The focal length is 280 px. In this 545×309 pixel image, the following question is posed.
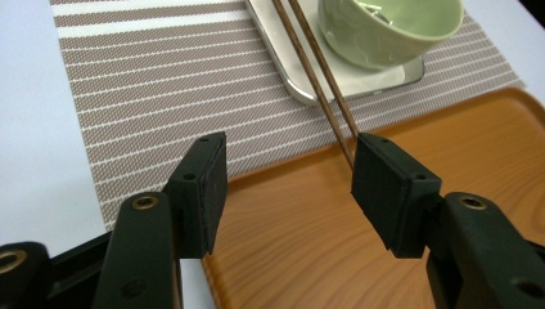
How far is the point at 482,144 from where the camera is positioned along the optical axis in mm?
262

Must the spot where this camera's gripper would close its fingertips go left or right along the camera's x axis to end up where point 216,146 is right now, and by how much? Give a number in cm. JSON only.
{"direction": "left", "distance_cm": 2.9}

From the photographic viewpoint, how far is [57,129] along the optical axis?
166 millimetres

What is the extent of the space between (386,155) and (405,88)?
0.695ft

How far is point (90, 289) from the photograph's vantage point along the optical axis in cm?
6.2

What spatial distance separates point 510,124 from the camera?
0.947 feet

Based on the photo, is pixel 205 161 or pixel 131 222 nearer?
pixel 131 222

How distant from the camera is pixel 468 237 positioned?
6.0 centimetres

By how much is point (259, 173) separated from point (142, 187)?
2.82 inches

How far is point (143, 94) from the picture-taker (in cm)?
19.1

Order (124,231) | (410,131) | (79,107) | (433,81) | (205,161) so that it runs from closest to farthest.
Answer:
1. (124,231)
2. (205,161)
3. (79,107)
4. (410,131)
5. (433,81)

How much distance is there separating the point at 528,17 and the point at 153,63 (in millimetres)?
525

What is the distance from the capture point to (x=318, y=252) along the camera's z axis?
17.8cm

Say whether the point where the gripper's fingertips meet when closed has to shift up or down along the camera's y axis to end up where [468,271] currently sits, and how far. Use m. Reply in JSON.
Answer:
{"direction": "down", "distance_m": 0.022}

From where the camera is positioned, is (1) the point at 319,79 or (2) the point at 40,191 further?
(1) the point at 319,79

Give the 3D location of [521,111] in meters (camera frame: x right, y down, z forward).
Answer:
(0.273, -0.048, 0.304)

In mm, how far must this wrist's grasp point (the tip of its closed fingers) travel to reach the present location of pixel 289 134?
104

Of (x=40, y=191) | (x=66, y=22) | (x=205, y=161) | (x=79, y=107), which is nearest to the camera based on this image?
(x=205, y=161)

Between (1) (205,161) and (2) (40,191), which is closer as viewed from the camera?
(1) (205,161)

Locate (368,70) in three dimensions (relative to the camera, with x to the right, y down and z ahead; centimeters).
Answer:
(9.0, -7.9, 26.2)

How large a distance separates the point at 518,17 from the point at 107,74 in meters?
0.53

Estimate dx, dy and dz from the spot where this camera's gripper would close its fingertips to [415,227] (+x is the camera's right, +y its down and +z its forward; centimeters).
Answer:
(3.2, 1.9, -3.1)

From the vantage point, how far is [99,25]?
0.20m

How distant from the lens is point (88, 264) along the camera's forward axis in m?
0.07

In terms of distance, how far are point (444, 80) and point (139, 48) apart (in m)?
0.29

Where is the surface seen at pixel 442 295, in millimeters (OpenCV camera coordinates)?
(41, 34, 67)

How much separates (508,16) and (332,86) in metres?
0.37
